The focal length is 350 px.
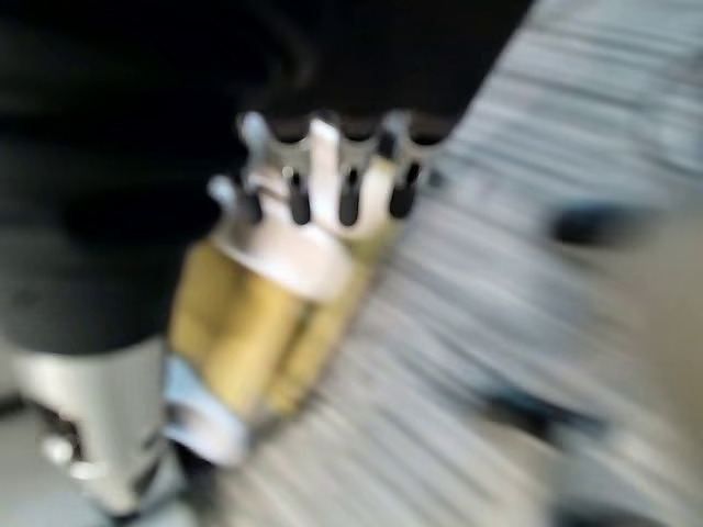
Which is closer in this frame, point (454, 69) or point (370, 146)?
point (454, 69)

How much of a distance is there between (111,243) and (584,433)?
0.717 metres

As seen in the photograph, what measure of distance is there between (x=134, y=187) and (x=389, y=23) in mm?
72

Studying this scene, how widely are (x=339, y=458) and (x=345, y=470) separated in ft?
0.097

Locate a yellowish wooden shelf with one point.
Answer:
(247, 331)

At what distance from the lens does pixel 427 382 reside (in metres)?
0.716

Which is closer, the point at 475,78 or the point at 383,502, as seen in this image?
the point at 475,78

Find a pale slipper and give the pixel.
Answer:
(291, 247)

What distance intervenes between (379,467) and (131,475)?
2.143 ft

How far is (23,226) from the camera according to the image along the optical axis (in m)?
0.092

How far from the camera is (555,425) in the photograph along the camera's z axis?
1.943 ft

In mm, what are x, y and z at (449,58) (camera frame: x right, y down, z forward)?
(22, -43, 67)

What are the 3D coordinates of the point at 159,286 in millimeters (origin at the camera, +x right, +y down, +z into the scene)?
(-67, 2, 134)

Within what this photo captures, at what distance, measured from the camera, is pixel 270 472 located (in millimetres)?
993

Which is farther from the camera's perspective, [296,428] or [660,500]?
[296,428]

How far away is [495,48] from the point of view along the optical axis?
0.068 metres

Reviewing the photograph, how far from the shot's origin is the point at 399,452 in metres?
0.760

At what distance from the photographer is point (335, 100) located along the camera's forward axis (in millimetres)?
70

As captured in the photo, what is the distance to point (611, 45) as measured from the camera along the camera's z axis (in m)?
0.526
